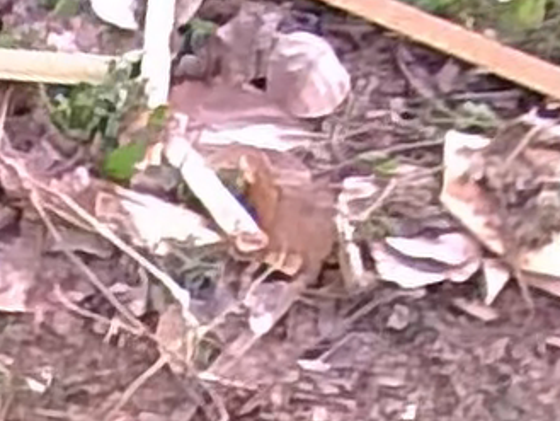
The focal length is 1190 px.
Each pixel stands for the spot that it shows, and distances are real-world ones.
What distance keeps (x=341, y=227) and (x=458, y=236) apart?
0.073 m

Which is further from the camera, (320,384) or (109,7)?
(109,7)

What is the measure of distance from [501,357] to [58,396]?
250 millimetres

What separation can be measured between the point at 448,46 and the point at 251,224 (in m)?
0.249

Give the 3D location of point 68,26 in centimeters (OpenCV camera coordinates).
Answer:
(-15.8, -13.7, 87.6)

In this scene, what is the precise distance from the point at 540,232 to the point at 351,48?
23.9 cm

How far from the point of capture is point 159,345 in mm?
664

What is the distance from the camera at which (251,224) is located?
0.727 metres

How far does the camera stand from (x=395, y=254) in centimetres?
71.8

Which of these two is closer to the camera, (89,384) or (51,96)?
(89,384)

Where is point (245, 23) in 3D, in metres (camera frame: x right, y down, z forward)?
(-0.026, -0.143, 0.901)

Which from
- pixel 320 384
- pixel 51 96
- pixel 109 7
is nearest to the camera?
pixel 320 384

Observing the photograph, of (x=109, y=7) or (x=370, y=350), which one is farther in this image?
(x=109, y=7)

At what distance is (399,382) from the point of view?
26.60 inches

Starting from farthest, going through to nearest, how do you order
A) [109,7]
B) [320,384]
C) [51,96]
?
[109,7]
[51,96]
[320,384]

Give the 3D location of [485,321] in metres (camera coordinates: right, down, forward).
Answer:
(0.120, 0.064, 0.713)

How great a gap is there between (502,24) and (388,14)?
3.48 inches

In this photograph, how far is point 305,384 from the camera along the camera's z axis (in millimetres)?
663

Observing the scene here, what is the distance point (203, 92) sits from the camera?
0.838m

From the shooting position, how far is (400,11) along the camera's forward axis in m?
0.908

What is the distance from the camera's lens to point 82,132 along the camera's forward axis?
2.533 ft

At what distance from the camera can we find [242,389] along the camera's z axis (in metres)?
0.657

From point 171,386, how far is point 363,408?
105 millimetres
